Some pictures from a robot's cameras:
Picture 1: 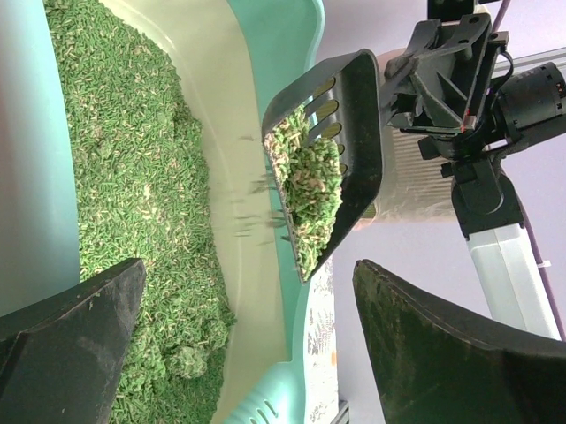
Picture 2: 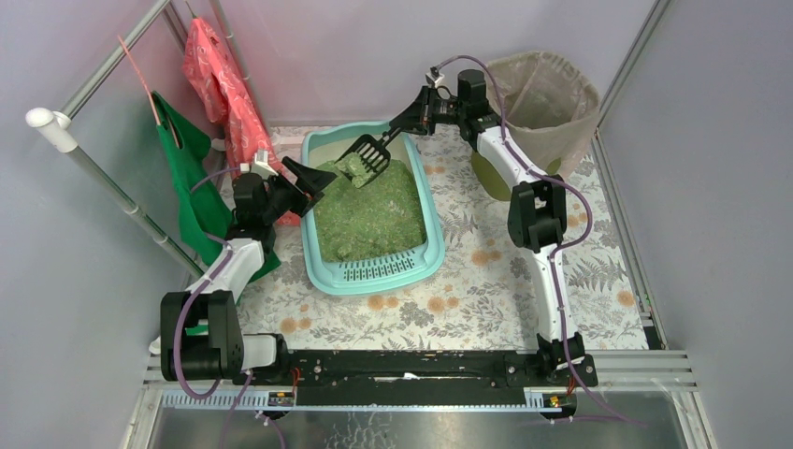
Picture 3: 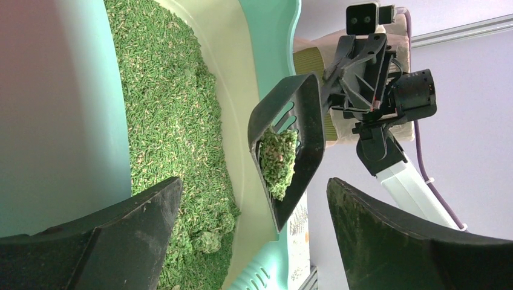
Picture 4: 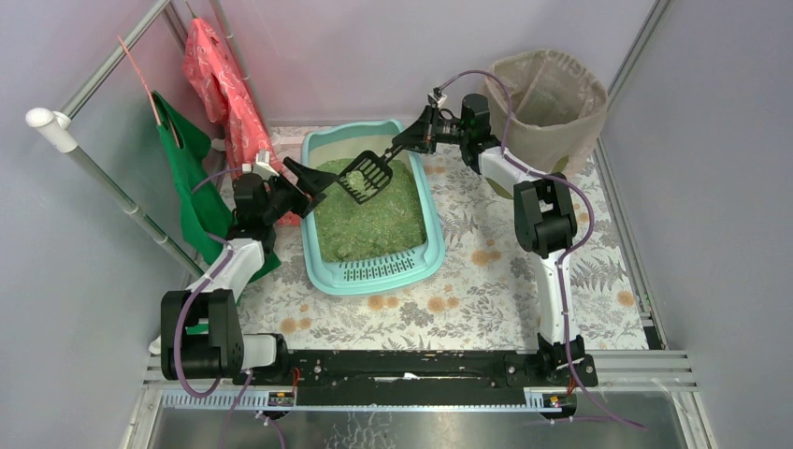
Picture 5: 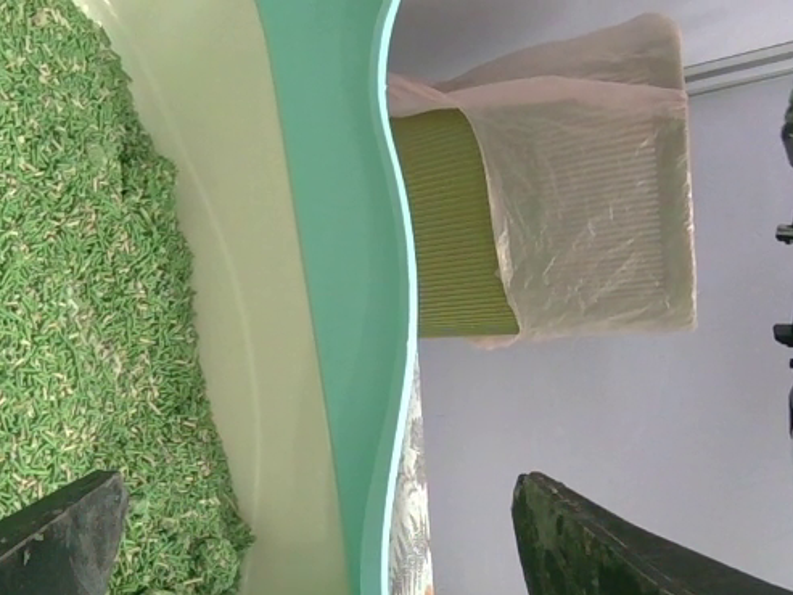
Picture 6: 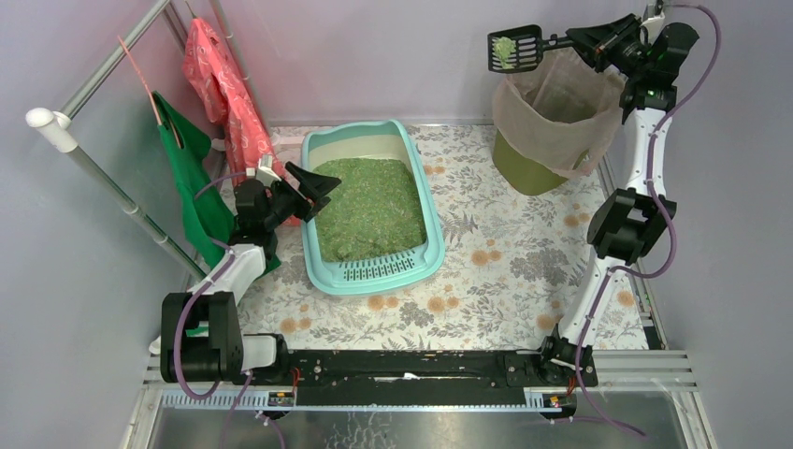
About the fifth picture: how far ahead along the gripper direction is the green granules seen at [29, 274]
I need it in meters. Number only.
0.158
